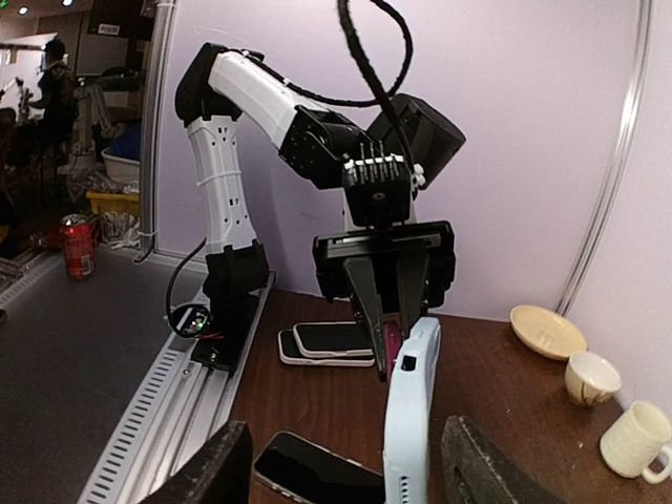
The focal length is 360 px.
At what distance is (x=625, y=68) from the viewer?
568 mm

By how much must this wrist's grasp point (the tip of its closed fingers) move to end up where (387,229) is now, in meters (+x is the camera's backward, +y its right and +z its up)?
(-0.157, 0.031, 0.069)

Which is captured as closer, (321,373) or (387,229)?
(387,229)

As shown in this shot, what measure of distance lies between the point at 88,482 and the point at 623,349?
922mm

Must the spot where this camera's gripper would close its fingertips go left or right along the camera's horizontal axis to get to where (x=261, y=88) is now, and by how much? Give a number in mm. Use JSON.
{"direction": "left", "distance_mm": 90}

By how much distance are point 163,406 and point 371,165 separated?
0.39m

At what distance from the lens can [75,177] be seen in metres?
0.82

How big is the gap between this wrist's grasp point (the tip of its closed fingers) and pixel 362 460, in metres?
0.35

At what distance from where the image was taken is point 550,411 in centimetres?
48.4

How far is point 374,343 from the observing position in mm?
206

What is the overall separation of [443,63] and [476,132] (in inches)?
5.91

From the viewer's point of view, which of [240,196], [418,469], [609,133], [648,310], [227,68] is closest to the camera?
[418,469]

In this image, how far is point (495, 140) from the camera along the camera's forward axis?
0.65 meters

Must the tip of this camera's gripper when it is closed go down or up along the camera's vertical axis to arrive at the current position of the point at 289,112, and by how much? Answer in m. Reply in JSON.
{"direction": "up", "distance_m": 0.192}

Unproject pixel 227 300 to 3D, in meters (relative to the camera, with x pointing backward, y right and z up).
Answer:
(-0.496, -0.165, -0.074)

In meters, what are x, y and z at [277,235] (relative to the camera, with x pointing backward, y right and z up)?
(-0.711, -0.127, 0.028)

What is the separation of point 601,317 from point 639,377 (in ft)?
0.61

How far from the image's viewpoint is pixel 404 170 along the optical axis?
0.18 meters

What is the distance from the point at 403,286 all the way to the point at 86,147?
1.32 meters

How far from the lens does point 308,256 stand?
730 millimetres

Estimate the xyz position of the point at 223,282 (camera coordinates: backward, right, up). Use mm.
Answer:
(-467, -160, -45)

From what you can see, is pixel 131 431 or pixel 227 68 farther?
pixel 227 68

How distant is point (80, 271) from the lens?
551mm

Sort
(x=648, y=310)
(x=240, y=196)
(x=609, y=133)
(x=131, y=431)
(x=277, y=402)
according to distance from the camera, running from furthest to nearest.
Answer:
(x=609, y=133)
(x=648, y=310)
(x=240, y=196)
(x=277, y=402)
(x=131, y=431)

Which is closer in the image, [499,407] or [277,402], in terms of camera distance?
[277,402]

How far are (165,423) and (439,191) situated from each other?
618mm

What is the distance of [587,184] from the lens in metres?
0.68
